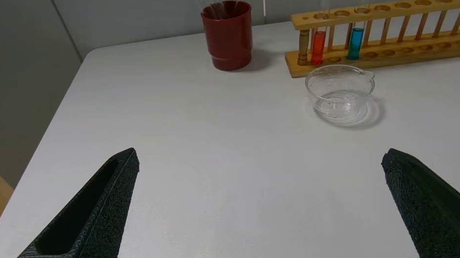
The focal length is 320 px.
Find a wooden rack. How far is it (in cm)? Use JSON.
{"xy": [459, 41], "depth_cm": 49.8}
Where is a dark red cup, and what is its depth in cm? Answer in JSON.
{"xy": [228, 32], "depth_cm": 49.2}
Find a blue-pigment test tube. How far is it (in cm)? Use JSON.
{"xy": [357, 31], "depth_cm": 46.8}
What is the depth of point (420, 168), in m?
0.10
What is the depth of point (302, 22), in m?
0.45
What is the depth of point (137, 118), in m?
0.48
